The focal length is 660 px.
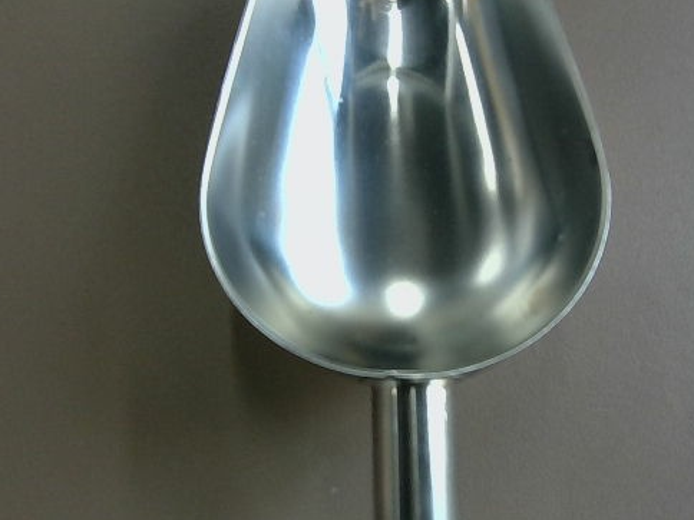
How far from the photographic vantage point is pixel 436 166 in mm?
179

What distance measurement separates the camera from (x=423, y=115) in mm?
184

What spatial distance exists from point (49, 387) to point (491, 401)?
127mm

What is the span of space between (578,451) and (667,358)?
3.8 cm

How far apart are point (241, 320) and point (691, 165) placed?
144 millimetres

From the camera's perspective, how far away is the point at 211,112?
208 mm

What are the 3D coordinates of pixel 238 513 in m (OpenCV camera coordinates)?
(-0.030, 0.071, 0.187)

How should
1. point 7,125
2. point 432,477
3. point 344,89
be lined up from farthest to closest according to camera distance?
point 7,125, point 344,89, point 432,477

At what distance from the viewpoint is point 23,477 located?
0.192m

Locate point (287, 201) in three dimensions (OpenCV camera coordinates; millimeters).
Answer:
(-15, -15, 172)

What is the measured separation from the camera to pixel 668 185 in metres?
0.196

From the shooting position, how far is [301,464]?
18.8cm

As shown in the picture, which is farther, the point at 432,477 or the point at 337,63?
the point at 337,63

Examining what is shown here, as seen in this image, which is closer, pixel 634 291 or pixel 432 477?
pixel 432 477

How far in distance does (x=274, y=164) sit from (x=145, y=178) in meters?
0.053

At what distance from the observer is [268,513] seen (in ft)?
0.612

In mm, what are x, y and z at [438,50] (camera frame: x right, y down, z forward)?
(26, -59, 187)

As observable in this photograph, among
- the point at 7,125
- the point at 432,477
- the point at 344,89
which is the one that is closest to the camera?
the point at 432,477

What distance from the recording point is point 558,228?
167 millimetres

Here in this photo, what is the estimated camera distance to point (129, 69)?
21.1 centimetres

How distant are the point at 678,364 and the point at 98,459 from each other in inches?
6.65

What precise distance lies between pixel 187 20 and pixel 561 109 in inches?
4.67

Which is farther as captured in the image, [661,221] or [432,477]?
[661,221]
